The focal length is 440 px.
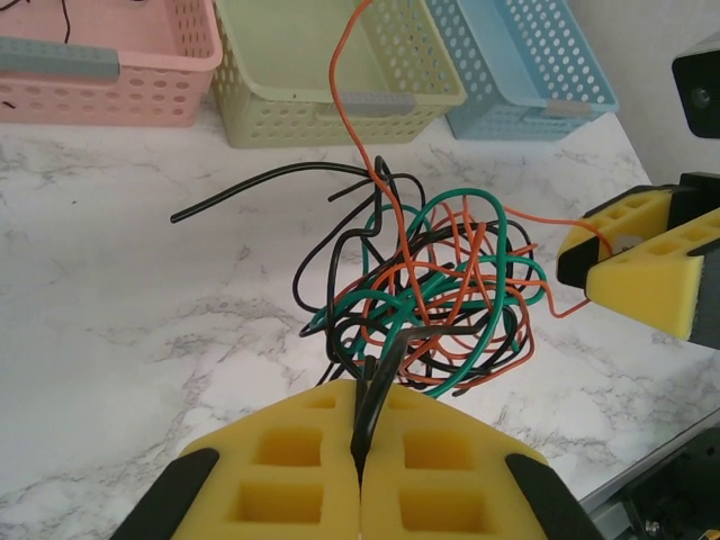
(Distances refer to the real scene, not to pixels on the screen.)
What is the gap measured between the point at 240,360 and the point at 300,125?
192 millimetres

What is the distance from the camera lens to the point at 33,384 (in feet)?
0.83

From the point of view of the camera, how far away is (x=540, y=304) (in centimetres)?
46.0

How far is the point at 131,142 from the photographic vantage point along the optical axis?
1.087 ft

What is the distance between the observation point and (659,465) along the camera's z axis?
0.44 meters

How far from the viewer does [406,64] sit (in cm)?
45.3

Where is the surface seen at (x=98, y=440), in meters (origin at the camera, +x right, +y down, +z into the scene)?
(-0.153, 0.101, 0.256)

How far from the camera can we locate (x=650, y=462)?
44.4cm

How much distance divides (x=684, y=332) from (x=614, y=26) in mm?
790

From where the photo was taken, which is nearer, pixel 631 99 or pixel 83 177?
pixel 83 177

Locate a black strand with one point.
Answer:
(377, 377)

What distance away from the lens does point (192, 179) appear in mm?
342

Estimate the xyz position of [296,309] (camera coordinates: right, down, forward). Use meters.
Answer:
(-0.048, 0.032, 0.340)

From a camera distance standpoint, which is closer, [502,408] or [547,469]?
[547,469]

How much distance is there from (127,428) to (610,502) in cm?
41.9

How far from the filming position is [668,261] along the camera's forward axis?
0.16 metres

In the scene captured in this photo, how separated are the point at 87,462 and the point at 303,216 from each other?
0.23 metres

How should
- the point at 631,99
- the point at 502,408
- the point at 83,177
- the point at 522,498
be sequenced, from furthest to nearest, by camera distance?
the point at 631,99
the point at 502,408
the point at 83,177
the point at 522,498
